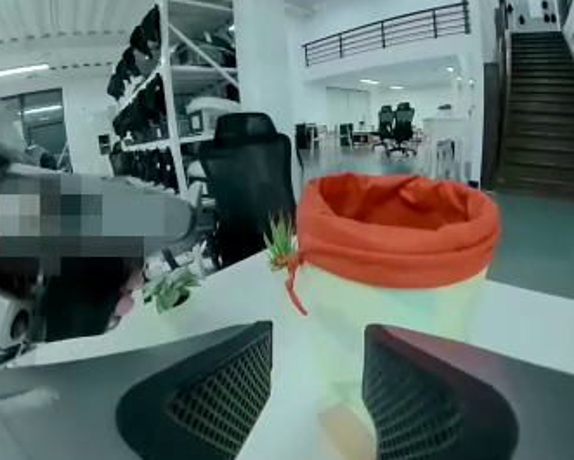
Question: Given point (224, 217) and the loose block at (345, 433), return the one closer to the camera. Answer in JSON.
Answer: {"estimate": "loose block at (345, 433)"}

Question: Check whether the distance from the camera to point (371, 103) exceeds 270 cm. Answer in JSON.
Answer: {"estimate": true}

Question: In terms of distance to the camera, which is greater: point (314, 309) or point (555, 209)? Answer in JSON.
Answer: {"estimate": "point (555, 209)"}

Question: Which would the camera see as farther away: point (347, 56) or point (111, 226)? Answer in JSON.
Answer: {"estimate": "point (347, 56)"}

